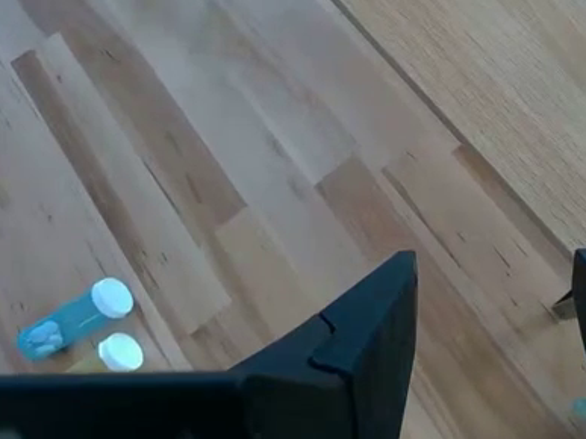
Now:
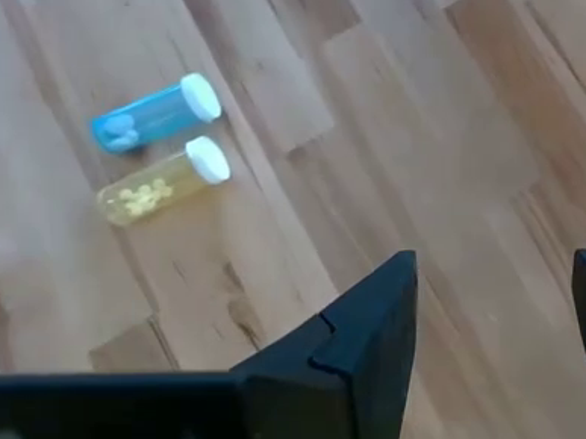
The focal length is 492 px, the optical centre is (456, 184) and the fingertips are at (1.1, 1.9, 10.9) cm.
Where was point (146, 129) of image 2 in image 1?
[68, 332]
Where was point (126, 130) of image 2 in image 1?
[50, 336]
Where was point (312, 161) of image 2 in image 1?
[213, 335]
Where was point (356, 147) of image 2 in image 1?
[249, 316]
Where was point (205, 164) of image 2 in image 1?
[115, 361]
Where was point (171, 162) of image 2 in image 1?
[94, 359]
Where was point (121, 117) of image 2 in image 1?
[46, 324]
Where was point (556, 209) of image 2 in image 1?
[425, 352]
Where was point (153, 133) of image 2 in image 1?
[75, 335]
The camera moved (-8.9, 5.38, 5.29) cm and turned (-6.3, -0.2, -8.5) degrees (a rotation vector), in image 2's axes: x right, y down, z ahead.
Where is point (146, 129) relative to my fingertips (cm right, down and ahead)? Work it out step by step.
In image 1: (68, 332)
Lens distortion: small
Without the rotation = (68, 332) rotated by (6.3, 0.2, 8.5) degrees = (65, 218)
Shift in y = 218 − 129 = 89 px
Pixels from centre = 218 − 184 = 34 px
Depth = (focal length × move down − pixels from centre × move ahead) / shift = (492 × 5.38 − 34 × 5.29) / 89 = (2646.96 − 179.86) / 89 = 2467.1 / 89 = 27.7 cm
Right of the camera ≈ -17.7 cm
Down from the camera ≈ -3.1 cm
From the fingertips = (right, down, depth) − fingertips = (-17.7, -3.1, 27.7) − (1.1, 1.9, 10.9) = (-18.8, -5.0, 16.8) cm
If I closed now, would that point be between the fingertips? no
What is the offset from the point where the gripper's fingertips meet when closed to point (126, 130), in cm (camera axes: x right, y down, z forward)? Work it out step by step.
In image 1: (50, 336)
Lens distortion: small
Without the rotation = (50, 336) rotated by (6.3, 0.2, 8.5) degrees = (48, 219)
Shift in y = 219 − 130 = 89 px
Pixels from centre = 219 − 184 = 35 px
Depth = (focal length × move down − pixels from centre × move ahead) / shift = (492 × 5.38 − 35 × 5.29) / 89 = (2646.96 − 185.15) / 89 = 2461.81 / 89 = 27.7 cm
Right of the camera ≈ -18.9 cm
Down from the camera ≈ -3.0 cm
From the fingertips = (right, down, depth) − fingertips = (-18.9, -3.0, 27.7) − (1.1, 1.9, 10.9) = (-20.0, -4.9, 16.8) cm
If I closed now, would that point be between the fingertips? no
